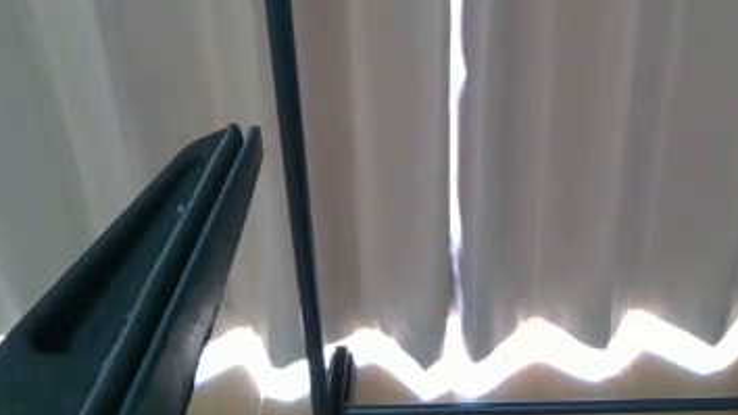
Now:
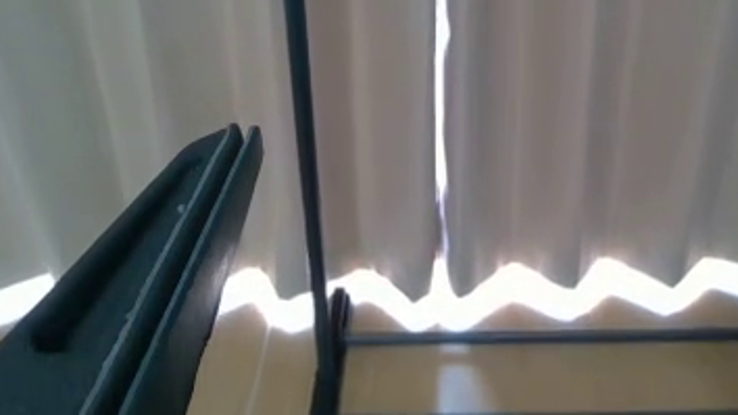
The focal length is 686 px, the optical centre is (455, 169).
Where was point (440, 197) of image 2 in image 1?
[454, 248]
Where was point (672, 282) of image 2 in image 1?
[713, 339]
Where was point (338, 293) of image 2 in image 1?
[340, 353]
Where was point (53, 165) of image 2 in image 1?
[16, 216]
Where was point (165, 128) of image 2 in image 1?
[141, 176]
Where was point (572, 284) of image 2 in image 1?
[601, 343]
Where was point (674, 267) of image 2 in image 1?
[715, 322]
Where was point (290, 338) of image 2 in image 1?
[285, 414]
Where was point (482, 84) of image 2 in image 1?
[503, 126]
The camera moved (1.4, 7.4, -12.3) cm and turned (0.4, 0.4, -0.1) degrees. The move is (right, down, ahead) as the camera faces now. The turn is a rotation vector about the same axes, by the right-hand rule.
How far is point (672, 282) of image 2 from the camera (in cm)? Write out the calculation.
In image 1: (713, 339)
Lens distortion: small
With the camera's turn undone = (713, 339) rotated by (-0.4, -0.4, 0.1) degrees = (708, 344)
Shift in y = 344 - 282 = 62 px
Pixels from centre = 344 - 169 = 175 px
Depth = (focal length * move down - pixels from centre * move ahead) / shift = (686 * 7.4 - 175 * (-12.3)) / 62 = (5076.4 - (-2152.5)) / 62 = 7228.9 / 62 = 116.6 cm
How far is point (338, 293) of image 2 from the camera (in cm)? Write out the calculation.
In image 1: (340, 353)
Lens distortion: small
With the camera's turn undone = (340, 353) rotated by (-0.4, -0.4, 0.1) degrees = (335, 358)
Shift in y = 358 - 293 = 65 px
Pixels from centre = 358 - 169 = 189 px
Depth = (focal length * move down - pixels from centre * move ahead) / shift = (686 * 7.4 - 189 * (-12.3)) / 65 = (5076.4 - (-2324.7)) / 65 = 7401.1 / 65 = 113.9 cm
